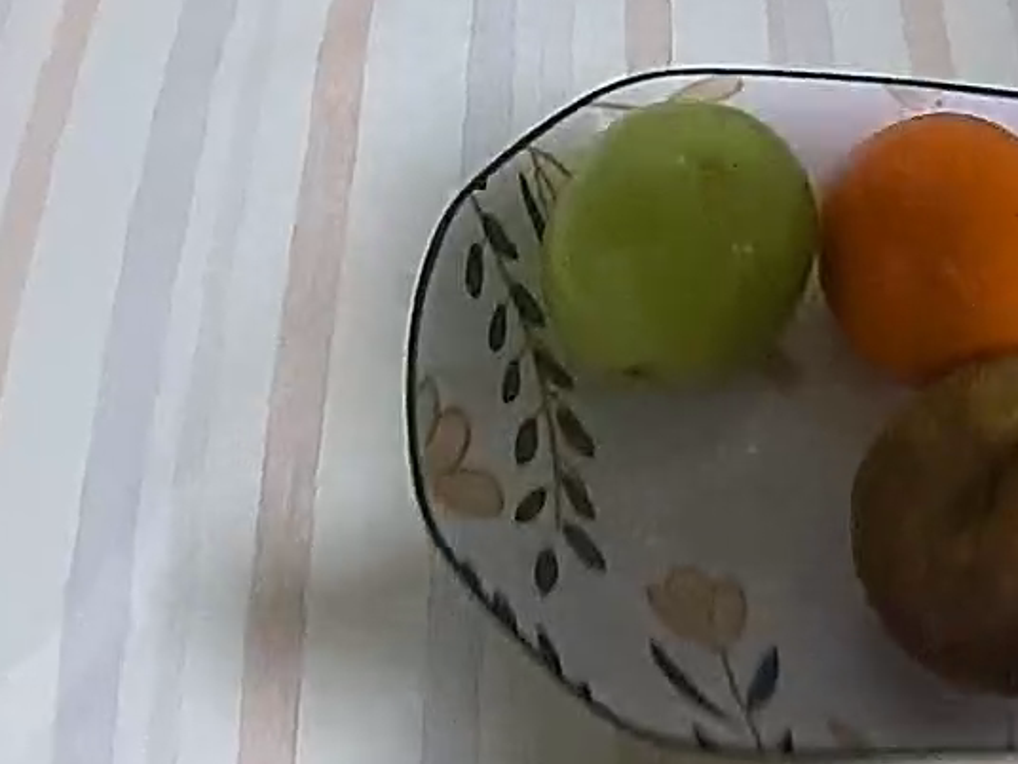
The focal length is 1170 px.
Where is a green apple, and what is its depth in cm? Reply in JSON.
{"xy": [690, 230], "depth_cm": 20.8}
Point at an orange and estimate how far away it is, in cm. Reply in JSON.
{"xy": [954, 248], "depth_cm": 21.1}
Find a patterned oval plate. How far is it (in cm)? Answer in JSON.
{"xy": [659, 548], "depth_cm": 24.4}
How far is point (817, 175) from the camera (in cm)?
25.5
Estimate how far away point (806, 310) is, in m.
0.258
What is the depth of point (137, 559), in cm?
25.5
